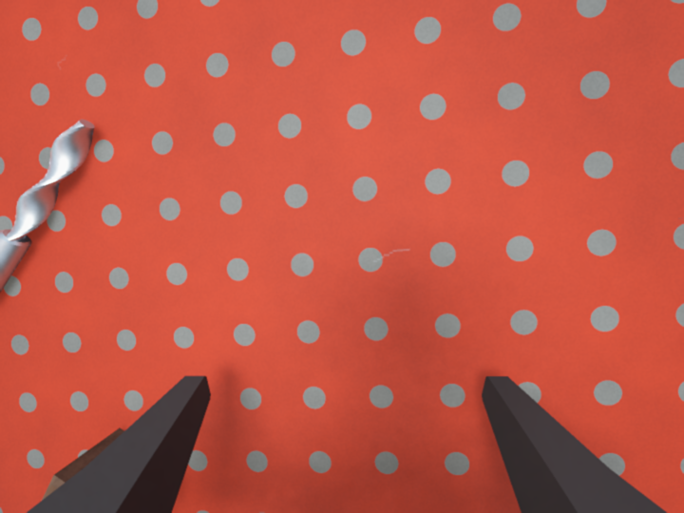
The camera is separated from the spot at (252, 47) by 4.7 inches.
Relative to the camera, the spot at (513, 102) sits at a depth of 4.3 inches.
The distance from the camera to the spot at (643, 296) is 4.2 inches.
The 3D distance between the spot at (252, 47) and the spot at (466, 42) comes to 2.8 inches.
